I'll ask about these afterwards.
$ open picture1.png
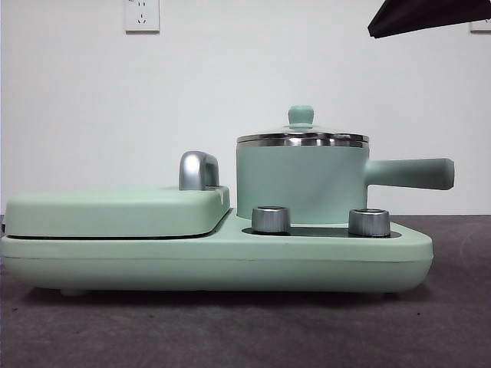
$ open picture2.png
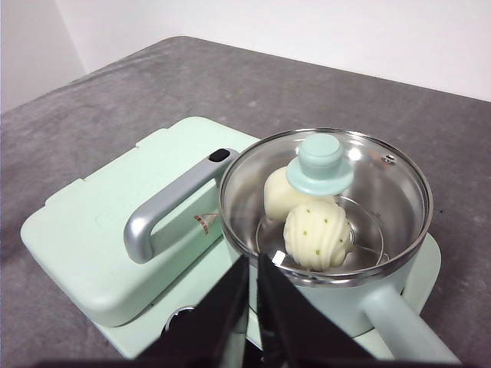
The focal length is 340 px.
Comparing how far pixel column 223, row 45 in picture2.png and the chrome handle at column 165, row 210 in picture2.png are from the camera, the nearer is the chrome handle at column 165, row 210 in picture2.png.
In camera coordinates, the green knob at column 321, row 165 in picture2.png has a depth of 9.3 inches.
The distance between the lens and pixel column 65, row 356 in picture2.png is 13.1 inches.
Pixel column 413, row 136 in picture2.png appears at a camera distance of 21.2 inches.
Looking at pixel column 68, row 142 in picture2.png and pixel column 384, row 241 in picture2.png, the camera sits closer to pixel column 384, row 241 in picture2.png.
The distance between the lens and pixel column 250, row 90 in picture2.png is 27.5 inches.
